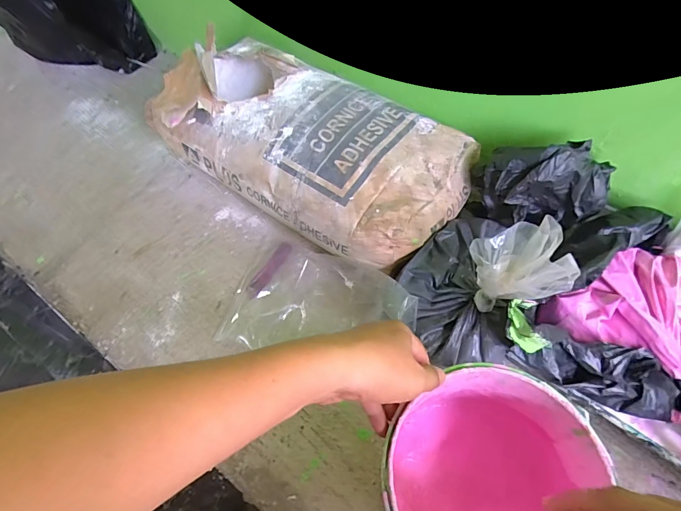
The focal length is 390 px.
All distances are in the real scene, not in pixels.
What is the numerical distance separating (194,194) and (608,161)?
0.680 metres

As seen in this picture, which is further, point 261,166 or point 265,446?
point 261,166

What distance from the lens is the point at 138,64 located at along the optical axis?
3.213 feet

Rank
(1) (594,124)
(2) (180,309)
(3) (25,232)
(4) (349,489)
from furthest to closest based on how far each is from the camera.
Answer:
(3) (25,232) > (2) (180,309) > (1) (594,124) > (4) (349,489)

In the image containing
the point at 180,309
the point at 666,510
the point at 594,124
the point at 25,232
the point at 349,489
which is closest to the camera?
the point at 666,510

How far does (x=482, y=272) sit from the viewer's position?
42.8 centimetres

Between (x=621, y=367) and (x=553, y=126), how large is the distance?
0.337m

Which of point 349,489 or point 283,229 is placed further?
point 283,229

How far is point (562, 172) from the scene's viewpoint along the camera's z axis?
0.480 meters

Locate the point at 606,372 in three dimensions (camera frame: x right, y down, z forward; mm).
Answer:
(304, 133, 447)

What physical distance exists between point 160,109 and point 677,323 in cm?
79.2

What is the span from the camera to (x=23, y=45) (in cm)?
96.3

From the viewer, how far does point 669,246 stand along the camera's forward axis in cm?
53.7

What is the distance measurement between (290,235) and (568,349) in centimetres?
44.1

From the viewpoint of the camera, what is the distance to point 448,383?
0.397 metres

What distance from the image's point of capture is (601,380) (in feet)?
1.482

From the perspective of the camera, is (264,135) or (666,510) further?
(264,135)

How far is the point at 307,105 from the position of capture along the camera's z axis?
24.05 inches

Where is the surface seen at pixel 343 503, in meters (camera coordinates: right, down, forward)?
(0.004, 0.299, 0.473)

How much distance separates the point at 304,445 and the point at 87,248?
0.523 metres

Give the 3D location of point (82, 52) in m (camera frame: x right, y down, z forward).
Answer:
(-0.618, -0.488, 0.940)

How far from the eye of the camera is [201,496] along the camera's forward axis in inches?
19.19

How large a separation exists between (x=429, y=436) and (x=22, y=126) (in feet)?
3.742
